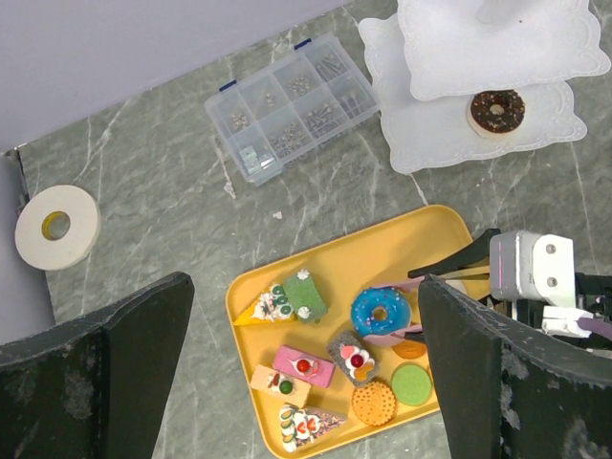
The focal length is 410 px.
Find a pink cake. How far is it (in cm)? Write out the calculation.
Position in the image: (296, 363)
Edges: (275, 356), (332, 376)
Size in the image = √((332 − 275)² + (376 − 356)²) = 60 px
Physical size ≈ 6.7 cm
Depth = focal length × physical size / size in the image = 410 × 6.7 / 60 = 45.8 cm
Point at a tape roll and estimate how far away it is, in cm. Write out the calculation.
Position in the image: (54, 246)
Edges: (57, 185), (57, 269)
Size in the image = 269 − 185 = 84 px
Physical size ≈ 12.0 cm
Depth = focal length × physical size / size in the image = 410 × 12.0 / 84 = 58.6 cm
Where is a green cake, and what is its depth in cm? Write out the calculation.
Position in the image: (299, 286)
Edges: (293, 276), (317, 321)
Size in the image = √((317 − 293)² + (321 − 276)²) = 51 px
Physical size ≈ 5.8 cm
Depth = focal length × physical size / size in the image = 410 × 5.8 / 51 = 46.6 cm
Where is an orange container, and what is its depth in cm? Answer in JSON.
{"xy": [367, 258], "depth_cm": 51.3}
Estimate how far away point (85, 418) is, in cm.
8.2
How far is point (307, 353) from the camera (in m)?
0.475
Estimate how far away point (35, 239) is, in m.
0.561
